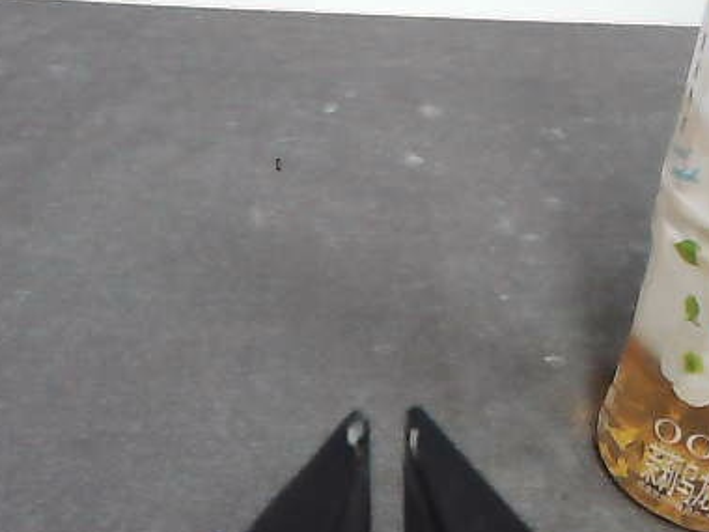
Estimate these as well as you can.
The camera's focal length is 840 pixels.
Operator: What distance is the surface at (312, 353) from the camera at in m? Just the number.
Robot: 0.340
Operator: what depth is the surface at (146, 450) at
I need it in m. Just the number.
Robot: 0.294
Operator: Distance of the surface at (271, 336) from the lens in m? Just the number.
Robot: 0.347
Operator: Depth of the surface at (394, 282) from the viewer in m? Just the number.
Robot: 0.382
